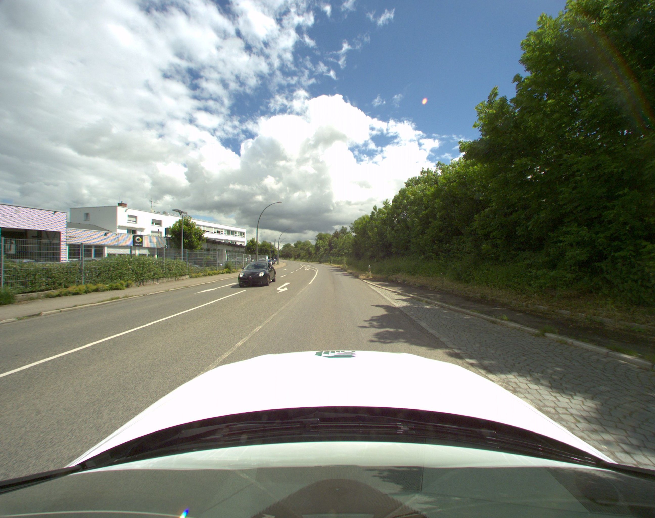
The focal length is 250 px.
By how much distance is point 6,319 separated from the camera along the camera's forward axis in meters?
6.37

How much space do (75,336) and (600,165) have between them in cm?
1179

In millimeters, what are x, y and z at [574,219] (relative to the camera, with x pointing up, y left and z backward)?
(1127, -7217, -7311)

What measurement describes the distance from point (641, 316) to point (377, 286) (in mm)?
9287

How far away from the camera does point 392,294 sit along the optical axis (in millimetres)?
10483

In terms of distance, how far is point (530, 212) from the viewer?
344 inches

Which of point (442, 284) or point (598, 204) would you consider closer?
point (598, 204)

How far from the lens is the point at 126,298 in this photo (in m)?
10.0

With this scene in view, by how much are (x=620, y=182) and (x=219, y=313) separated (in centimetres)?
1042

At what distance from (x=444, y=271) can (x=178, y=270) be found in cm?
1721

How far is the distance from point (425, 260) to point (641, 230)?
424 inches

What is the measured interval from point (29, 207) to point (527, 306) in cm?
4120

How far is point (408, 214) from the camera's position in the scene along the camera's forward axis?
2006 centimetres

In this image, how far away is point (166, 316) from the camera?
667 centimetres

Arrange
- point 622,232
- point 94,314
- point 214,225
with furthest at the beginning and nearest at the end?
point 214,225, point 94,314, point 622,232

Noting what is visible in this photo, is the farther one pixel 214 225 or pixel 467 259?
pixel 214 225

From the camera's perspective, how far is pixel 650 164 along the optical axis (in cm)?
473

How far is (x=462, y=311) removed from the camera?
7100 millimetres

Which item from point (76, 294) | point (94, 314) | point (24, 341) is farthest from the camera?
point (76, 294)

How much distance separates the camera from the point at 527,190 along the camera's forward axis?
6.99 m

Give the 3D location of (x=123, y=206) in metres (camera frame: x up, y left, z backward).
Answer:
(10.41, 43.16, -50.67)

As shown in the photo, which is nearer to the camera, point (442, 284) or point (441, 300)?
point (441, 300)

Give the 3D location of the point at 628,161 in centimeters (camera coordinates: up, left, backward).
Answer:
(202, -631, -522)
